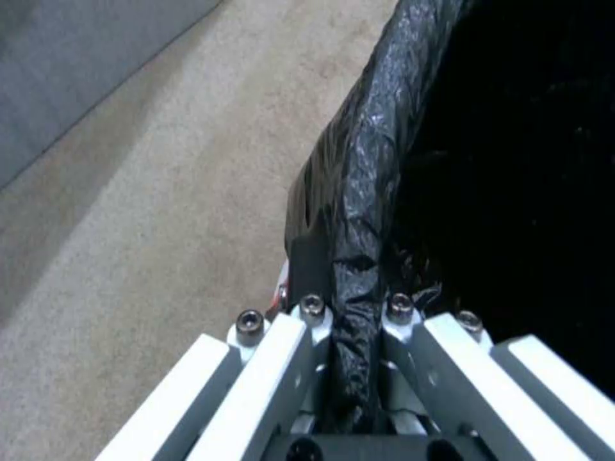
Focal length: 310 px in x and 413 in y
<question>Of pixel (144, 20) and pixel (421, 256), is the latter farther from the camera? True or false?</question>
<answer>false</answer>
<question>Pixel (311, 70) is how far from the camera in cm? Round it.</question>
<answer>57</answer>
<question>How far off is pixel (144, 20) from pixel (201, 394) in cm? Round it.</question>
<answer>57</answer>
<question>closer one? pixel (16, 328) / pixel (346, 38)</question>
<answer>pixel (16, 328)</answer>
